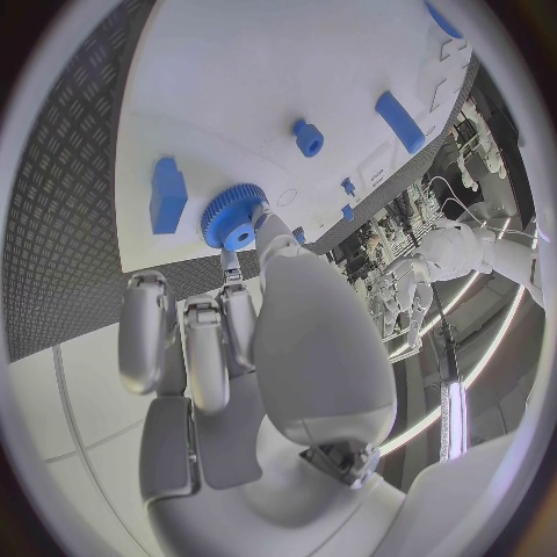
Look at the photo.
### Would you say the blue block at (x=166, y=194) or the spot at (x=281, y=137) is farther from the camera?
The spot at (x=281, y=137)

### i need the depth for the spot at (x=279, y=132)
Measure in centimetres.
Roughly 7.8 centimetres

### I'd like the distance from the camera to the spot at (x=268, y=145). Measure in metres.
Roughly 0.084 metres

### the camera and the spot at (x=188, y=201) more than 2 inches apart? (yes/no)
Yes

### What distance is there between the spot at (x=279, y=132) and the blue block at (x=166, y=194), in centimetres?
Roughly 6.8 centimetres

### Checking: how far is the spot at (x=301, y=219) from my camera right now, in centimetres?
Roughly 23.2 centimetres

